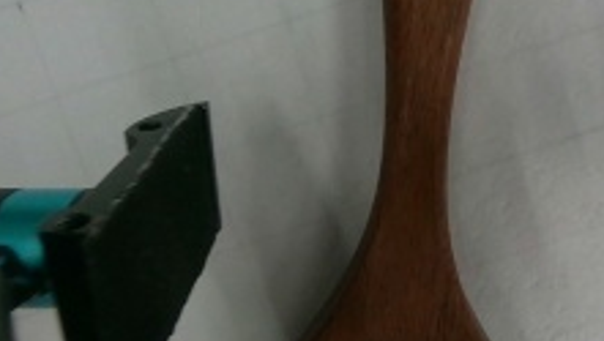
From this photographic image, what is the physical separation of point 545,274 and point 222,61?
79 millimetres

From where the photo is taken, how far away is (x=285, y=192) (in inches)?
4.78

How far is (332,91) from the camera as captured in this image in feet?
0.382

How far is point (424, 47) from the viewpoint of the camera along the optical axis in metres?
0.094

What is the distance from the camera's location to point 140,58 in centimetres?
11.9

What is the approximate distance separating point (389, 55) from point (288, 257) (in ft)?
0.160

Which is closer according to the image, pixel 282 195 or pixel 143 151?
pixel 143 151

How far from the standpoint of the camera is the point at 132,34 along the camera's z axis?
0.387ft

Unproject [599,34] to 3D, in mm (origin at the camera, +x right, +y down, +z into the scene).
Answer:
(59, -27, 109)

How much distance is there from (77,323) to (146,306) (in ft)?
0.036

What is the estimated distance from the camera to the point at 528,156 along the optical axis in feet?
0.379

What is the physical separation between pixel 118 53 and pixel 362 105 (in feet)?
0.159

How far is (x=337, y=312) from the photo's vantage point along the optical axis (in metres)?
0.112

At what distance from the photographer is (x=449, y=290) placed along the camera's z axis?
0.109m

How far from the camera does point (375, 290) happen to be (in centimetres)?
11.0

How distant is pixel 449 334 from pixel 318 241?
0.031m

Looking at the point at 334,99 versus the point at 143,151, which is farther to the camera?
the point at 334,99

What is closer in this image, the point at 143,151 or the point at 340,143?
the point at 143,151

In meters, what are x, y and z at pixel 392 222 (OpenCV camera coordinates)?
(0.016, 0.009, 0.107)

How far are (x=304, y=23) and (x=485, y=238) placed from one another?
5.7 cm

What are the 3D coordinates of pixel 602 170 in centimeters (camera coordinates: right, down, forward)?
(6.1, 0.0, 11.5)
